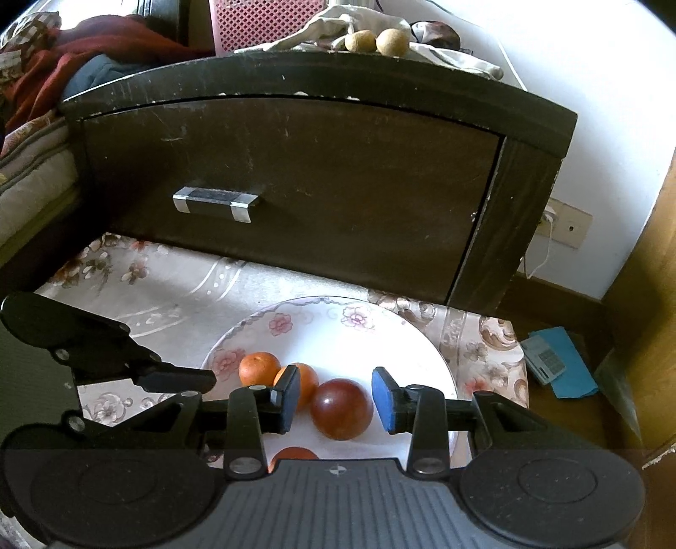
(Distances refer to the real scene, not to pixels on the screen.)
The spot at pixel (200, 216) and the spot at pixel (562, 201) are 62.2 centimeters apart.
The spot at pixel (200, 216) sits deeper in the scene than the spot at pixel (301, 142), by 7.3 centimeters.
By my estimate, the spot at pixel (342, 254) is 26.2 centimeters from the camera.
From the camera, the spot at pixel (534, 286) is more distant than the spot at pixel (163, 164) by 35.8 centimeters.
